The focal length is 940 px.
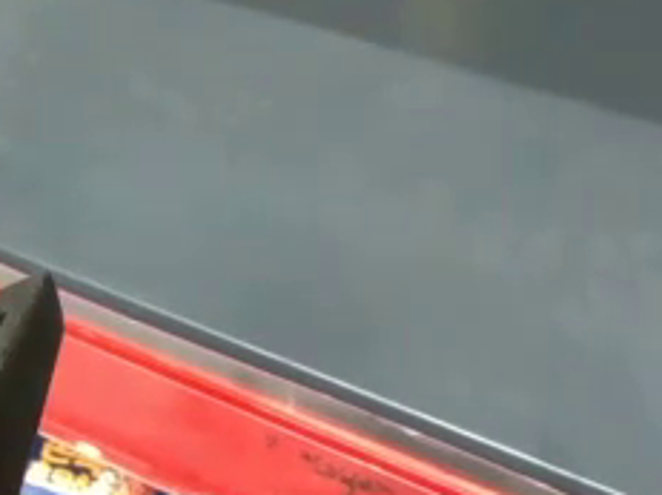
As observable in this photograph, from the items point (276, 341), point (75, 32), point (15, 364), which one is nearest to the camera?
point (15, 364)

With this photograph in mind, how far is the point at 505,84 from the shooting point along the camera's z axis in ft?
1.135

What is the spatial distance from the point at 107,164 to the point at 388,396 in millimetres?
125

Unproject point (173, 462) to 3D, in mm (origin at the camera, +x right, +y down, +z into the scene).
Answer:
(-48, 67, 288)

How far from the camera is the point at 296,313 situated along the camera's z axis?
0.895 ft

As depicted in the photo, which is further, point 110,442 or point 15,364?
point 110,442

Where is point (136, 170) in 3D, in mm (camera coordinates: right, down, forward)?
(-63, -24, 310)

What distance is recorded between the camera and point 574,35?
1.204 feet

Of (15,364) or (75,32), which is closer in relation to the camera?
(15,364)

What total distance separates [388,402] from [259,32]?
169 mm

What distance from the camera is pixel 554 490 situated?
0.238 meters

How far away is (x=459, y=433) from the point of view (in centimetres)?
24.8

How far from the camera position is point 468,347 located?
26.6 cm

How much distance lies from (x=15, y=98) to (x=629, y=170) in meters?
0.211

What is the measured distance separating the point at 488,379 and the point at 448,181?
0.078 metres

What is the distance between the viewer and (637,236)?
297mm

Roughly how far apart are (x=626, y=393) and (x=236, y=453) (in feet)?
0.374

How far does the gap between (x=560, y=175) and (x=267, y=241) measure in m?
0.101

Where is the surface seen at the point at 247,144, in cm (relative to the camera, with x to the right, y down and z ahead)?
(-2.7, -3.4, 32.0)

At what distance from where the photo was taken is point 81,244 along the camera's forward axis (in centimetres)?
28.8

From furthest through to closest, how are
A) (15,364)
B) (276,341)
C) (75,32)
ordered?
1. (75,32)
2. (276,341)
3. (15,364)

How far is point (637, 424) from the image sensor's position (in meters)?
0.251

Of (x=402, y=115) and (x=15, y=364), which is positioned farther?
(x=402, y=115)
